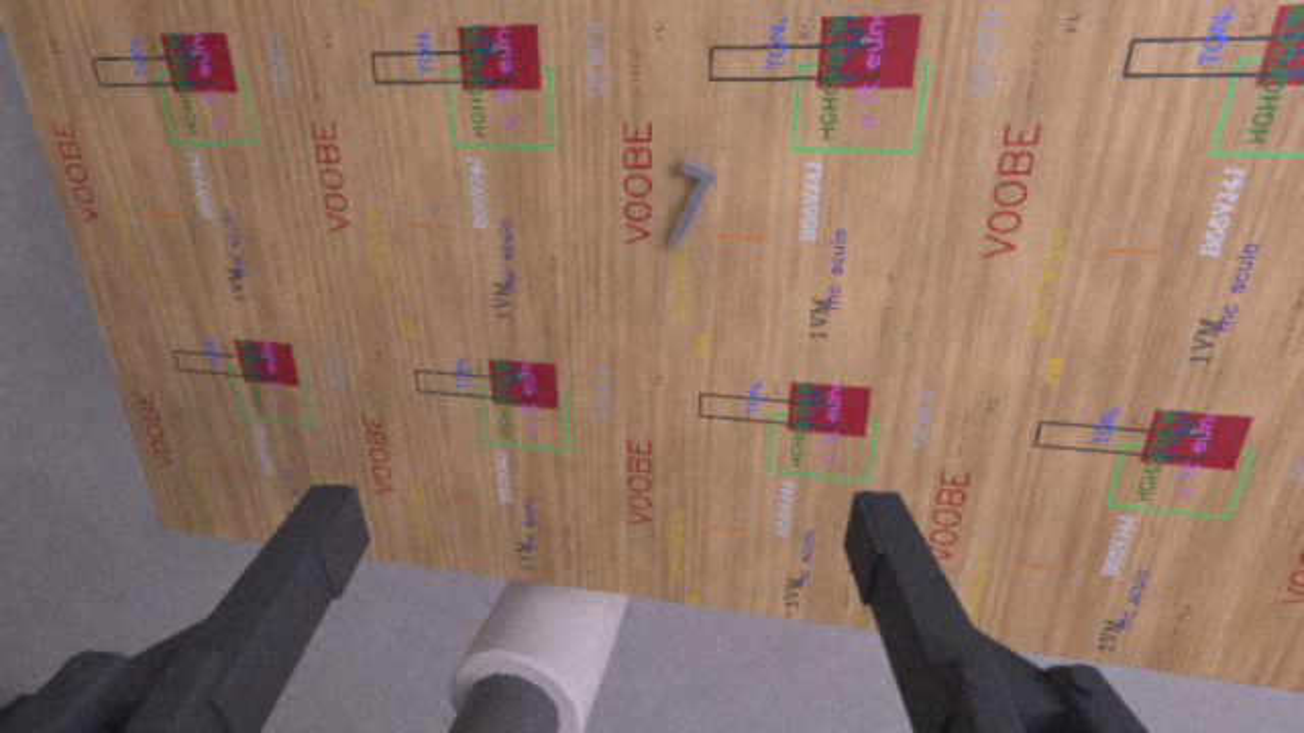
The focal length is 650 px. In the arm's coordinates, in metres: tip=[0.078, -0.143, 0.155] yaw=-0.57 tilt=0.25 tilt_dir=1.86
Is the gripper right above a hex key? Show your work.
Hex key: at (693, 200)
Going straight down, the gripper lands at: (711, 291)
Offset right in the picture: about -0.009 m
Offset up in the picture: about 0.043 m
Picture right, in the arm's axes = (cos(yaw), sin(yaw)) = (cos(-0.57), sin(-0.57)) = (0.842, -0.540)
Picture up, in the arm's axes = (-sin(yaw), cos(yaw)) = (0.540, 0.842)
Move = offset right * picture right + offset up * picture up = -0.009 * (0.842, -0.540) + 0.043 * (0.540, 0.842) = (0.016, 0.041) m
New position = tip + move = (0.078, -0.143) + (0.016, 0.041) = (0.094, -0.102) m
Length of the move = sqrt(0.016^2 + 0.041^2) = 0.044 m
Lined up (within 0.02 m)? 0.044 >= 0.02, so no
